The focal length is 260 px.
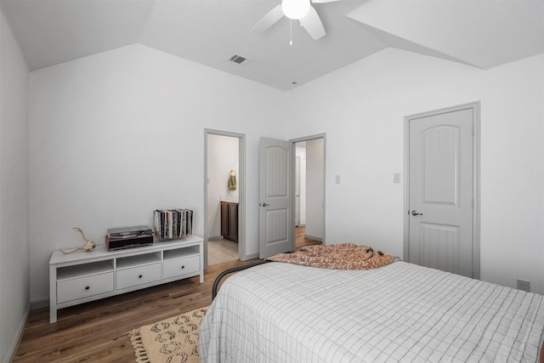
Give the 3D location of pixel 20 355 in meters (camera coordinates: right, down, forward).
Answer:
(-1.84, 1.27, 1.88)

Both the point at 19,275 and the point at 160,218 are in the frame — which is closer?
the point at 19,275

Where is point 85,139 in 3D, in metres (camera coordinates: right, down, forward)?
(-2.05, -0.46, 2.81)

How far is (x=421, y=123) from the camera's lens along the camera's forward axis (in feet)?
9.70

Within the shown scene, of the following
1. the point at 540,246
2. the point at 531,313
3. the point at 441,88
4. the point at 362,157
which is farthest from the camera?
the point at 362,157

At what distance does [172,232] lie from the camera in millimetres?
3090

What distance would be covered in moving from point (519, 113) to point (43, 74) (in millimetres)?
4586

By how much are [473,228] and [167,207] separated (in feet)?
11.5

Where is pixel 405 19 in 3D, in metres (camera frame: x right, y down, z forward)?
(1.19, -1.44, 2.29)

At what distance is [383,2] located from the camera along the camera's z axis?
7.40ft

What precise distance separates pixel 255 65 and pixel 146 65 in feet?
4.64

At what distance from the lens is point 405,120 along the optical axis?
3072 mm

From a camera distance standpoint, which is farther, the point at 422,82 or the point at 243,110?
the point at 243,110

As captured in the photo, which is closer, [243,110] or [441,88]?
[441,88]

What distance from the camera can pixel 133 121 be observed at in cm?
312

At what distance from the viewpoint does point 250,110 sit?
13.8ft

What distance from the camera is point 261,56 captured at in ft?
11.1

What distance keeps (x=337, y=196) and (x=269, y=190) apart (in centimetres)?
112

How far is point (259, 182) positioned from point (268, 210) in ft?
1.60

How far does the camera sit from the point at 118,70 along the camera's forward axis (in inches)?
118

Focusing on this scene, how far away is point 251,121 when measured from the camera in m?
4.23

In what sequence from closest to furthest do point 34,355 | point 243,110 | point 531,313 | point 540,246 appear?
point 531,313
point 34,355
point 540,246
point 243,110

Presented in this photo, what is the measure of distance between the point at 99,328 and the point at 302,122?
12.2ft
